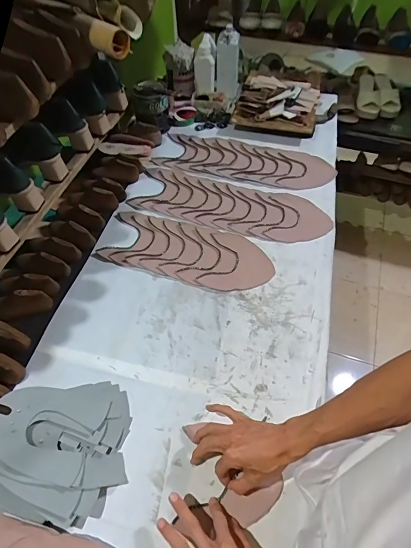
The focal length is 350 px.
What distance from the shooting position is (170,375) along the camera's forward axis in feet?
2.208

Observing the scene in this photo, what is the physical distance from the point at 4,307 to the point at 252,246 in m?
0.565

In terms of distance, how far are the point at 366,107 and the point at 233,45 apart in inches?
23.54

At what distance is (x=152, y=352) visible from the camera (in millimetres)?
705

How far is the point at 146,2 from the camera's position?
1.730 meters

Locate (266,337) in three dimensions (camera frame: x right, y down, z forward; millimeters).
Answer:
(125, 130, 715)

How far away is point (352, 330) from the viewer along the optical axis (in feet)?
5.171

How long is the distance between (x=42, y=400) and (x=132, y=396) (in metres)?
0.157

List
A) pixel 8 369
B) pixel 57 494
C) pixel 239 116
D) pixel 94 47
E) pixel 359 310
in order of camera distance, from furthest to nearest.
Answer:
1. pixel 359 310
2. pixel 239 116
3. pixel 94 47
4. pixel 8 369
5. pixel 57 494

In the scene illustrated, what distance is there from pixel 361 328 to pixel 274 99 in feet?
3.495

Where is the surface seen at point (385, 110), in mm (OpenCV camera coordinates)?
(714, -651, 1378)

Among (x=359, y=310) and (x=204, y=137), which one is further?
(x=359, y=310)

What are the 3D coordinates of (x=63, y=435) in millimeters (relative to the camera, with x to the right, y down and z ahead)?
(-235, 266, 573)

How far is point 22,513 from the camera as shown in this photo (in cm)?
51.8

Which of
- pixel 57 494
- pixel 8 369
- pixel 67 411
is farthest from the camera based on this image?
pixel 8 369

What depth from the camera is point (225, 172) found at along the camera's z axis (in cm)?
100.7

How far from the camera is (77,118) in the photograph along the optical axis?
0.859m

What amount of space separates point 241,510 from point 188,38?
1668mm

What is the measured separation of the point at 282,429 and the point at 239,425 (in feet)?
0.225

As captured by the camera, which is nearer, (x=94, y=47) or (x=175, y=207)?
(x=94, y=47)

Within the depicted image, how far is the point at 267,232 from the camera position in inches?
34.57

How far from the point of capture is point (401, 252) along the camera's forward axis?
1818 millimetres

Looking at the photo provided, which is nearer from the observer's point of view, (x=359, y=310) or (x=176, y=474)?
(x=176, y=474)
